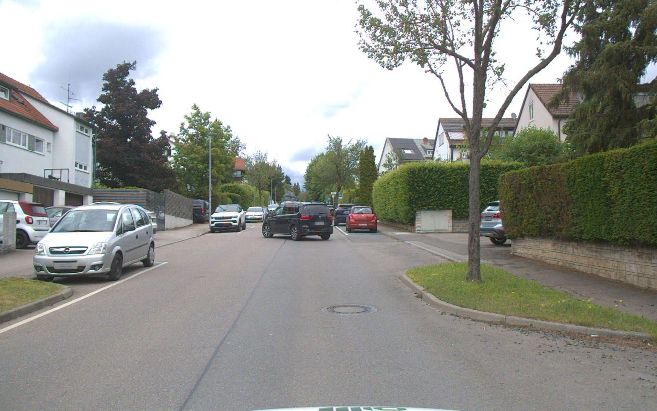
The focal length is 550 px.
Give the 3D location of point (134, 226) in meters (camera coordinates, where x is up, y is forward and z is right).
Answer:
(-0.53, 12.84, -4.63)

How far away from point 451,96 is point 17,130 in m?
31.9

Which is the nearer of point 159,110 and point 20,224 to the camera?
point 20,224

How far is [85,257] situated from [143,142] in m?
40.3

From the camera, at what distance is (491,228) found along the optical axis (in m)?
19.6

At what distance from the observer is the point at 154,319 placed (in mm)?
7826

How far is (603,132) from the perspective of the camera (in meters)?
14.4

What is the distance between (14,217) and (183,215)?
22736 millimetres

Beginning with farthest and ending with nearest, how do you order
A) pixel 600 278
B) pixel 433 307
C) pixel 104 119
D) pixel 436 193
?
pixel 104 119, pixel 436 193, pixel 600 278, pixel 433 307

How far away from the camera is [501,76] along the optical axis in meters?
10.7

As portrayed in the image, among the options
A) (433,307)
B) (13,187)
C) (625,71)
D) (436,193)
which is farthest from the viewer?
(436,193)

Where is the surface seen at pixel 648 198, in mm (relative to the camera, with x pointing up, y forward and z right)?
(58, 9080, 5166)

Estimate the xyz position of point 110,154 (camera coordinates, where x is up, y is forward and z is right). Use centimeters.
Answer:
(368, 4539, -1836)

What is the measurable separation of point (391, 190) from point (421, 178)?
4104 mm

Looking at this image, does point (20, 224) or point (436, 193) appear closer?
point (20, 224)

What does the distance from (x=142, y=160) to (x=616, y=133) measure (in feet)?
130

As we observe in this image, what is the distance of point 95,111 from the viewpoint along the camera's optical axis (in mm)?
46784

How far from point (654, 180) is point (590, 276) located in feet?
9.47

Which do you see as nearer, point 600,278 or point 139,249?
point 600,278

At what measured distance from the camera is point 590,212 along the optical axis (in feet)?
36.2

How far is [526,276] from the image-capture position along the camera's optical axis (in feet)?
37.2

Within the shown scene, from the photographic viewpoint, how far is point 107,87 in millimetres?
47591

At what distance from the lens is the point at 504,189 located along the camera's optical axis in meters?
16.1
